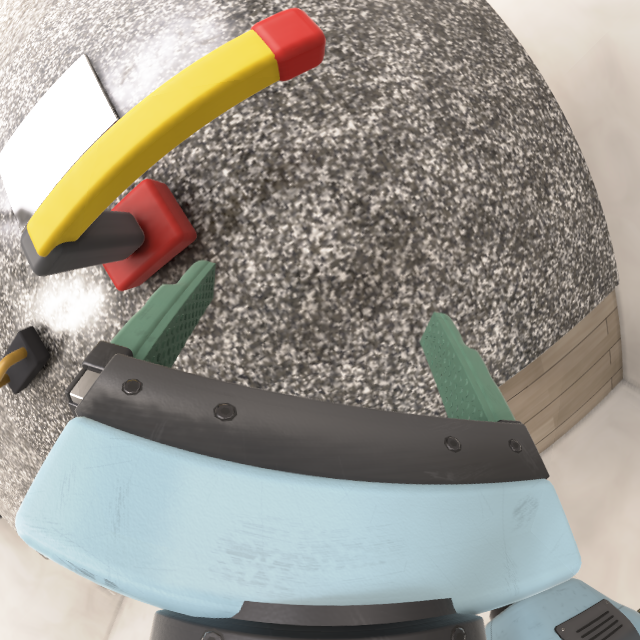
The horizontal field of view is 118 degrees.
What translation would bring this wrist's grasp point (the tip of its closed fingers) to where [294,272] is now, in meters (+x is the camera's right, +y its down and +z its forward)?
(-0.030, -0.043, 0.178)

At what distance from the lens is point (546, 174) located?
0.304m

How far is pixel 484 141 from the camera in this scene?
0.294 m

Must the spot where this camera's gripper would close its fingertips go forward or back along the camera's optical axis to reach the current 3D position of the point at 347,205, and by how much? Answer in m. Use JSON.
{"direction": "forward", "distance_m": 0.161}

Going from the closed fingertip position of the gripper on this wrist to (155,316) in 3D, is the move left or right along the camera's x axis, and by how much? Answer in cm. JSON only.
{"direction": "left", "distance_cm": 5.8}

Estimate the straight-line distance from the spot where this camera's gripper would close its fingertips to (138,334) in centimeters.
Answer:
9.0

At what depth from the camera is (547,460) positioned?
142.2 cm

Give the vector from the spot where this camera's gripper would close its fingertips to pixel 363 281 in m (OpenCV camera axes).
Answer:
(0.045, -0.034, 0.183)

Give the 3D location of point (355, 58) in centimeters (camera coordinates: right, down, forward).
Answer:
(4.0, -29.8, 26.6)

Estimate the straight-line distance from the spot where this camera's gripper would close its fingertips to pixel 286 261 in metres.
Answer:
0.187

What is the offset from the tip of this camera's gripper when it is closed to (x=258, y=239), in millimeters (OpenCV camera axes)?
(-68, -78, 167)

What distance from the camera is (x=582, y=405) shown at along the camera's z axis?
142.9cm

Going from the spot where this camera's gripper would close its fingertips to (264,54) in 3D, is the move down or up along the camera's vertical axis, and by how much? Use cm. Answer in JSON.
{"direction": "up", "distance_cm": 12.9}

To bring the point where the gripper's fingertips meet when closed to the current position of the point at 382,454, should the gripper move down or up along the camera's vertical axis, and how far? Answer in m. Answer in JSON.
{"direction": "down", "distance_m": 0.035}

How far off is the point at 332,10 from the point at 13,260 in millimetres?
563

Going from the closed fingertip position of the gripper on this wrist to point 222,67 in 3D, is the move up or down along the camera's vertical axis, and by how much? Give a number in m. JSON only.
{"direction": "up", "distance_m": 0.123}

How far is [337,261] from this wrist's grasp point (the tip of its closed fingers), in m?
0.185

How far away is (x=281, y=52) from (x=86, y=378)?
166 millimetres

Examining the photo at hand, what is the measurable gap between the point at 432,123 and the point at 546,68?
1.436m

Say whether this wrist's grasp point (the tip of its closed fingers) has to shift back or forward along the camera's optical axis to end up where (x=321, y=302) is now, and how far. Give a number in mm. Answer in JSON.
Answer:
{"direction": "forward", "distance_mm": 188}
